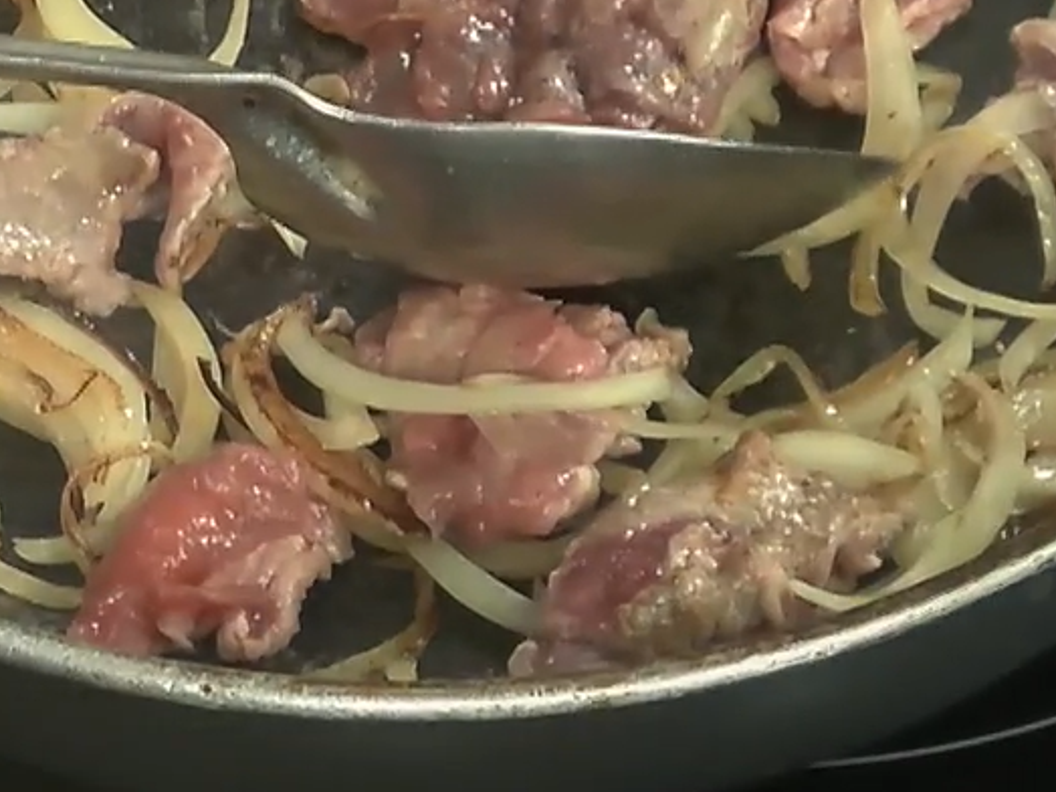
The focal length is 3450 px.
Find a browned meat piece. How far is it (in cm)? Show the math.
Pixel: (550, 13)
Endpoints: (305, 19), (764, 7)
Span in the image = √((764 − 305)² + (19 − 7)²) = 459 px
True span ≈ 5.8 cm
Distance from the camera = focal length × true span ÷ span in the image = 3450 × 5.8 ÷ 459 = 43.6 cm
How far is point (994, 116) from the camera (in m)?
0.433
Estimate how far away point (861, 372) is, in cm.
42.3
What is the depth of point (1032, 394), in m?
0.415
